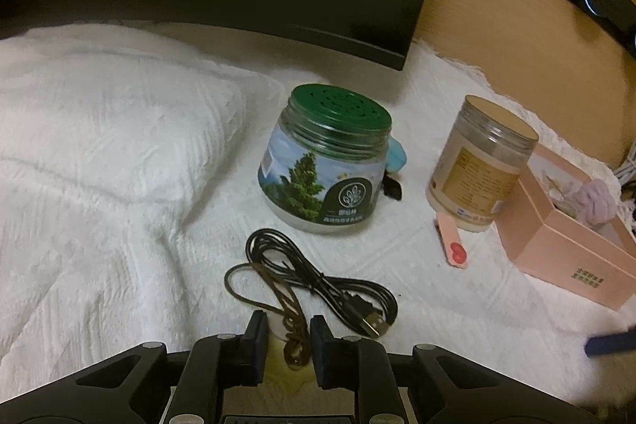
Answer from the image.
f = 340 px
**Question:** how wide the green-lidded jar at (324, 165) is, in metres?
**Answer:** 0.079m

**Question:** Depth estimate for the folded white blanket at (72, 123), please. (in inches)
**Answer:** 8.7in

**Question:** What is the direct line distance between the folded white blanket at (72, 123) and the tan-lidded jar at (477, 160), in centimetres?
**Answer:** 32.9cm

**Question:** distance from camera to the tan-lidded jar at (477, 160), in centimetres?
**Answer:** 23.9cm

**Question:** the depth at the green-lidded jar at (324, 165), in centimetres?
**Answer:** 19.3cm

